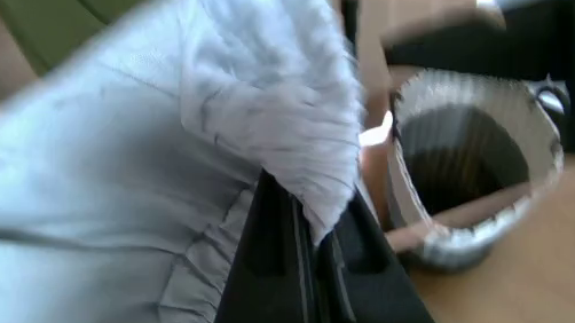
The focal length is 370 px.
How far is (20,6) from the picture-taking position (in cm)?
42.1

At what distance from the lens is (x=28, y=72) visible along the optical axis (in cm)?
54.0

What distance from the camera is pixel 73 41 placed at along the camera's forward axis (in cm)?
44.2

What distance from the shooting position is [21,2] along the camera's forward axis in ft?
1.37
